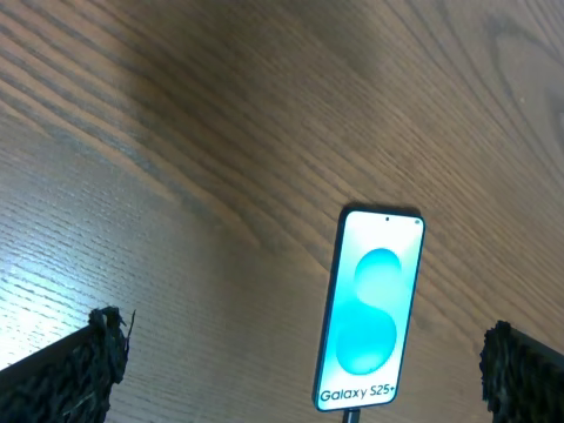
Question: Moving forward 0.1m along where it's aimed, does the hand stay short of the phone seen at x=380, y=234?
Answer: yep

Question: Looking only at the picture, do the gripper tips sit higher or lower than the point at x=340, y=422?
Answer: higher

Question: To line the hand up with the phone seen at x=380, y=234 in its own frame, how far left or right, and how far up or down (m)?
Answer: right 0.058, down 0.070

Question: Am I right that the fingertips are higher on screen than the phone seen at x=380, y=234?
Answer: nope

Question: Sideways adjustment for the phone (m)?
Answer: right 0.058

